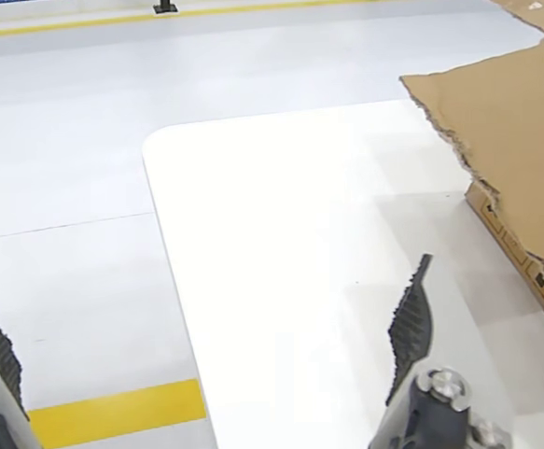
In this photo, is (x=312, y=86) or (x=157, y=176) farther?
(x=312, y=86)

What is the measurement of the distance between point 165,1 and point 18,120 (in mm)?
1415

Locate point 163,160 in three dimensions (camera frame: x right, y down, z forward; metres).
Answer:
(-0.115, -0.069, 0.471)

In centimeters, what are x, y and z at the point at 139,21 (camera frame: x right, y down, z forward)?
(-77.6, -121.1, 257.6)

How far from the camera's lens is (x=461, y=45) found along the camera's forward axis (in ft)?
8.688

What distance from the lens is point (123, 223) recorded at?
4.451 ft

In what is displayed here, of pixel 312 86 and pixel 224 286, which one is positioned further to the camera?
pixel 312 86

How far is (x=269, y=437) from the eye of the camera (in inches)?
10.79

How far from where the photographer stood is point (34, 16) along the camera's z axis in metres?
2.474

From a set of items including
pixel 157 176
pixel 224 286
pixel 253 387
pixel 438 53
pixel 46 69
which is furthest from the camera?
pixel 438 53

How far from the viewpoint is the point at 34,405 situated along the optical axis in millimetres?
915

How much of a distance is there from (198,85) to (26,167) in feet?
2.913

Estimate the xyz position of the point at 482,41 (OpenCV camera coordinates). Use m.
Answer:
(1.168, -1.020, 2.708)

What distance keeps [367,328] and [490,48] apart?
2.768 m

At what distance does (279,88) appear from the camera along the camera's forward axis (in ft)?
6.893

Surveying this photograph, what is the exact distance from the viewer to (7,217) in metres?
1.308

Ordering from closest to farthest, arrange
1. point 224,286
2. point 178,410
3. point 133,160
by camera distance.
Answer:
point 224,286, point 178,410, point 133,160

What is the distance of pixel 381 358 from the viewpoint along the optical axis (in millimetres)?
331

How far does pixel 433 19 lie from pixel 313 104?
1.410 meters

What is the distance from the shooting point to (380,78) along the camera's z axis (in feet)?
7.379

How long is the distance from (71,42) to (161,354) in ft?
6.522

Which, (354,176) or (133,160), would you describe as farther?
(133,160)

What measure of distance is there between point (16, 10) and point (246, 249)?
2814mm
